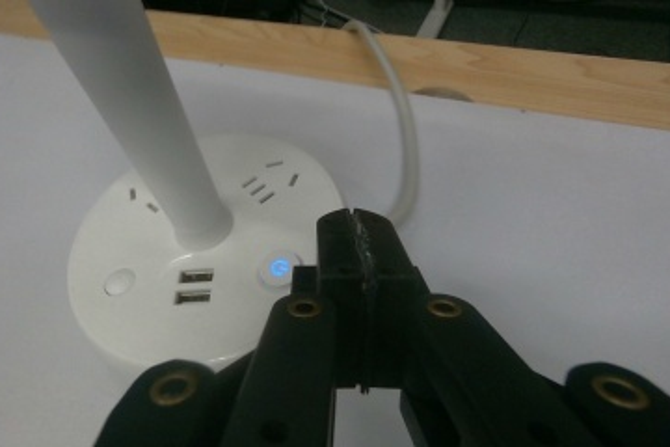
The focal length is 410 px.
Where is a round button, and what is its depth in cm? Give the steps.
Pixel: (280, 263)
Opposite edges: (268, 286), (287, 250)
Size in the image = √((287 - 268)² + (286 - 250)²) = 41 px
True size ≈ 1.6 cm
Distance from the camera = focal length · true size / size in the image = 410 · 1.6 / 41 = 16.0 cm
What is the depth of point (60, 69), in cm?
31.1
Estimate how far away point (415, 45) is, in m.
0.317
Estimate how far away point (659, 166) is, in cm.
19.9
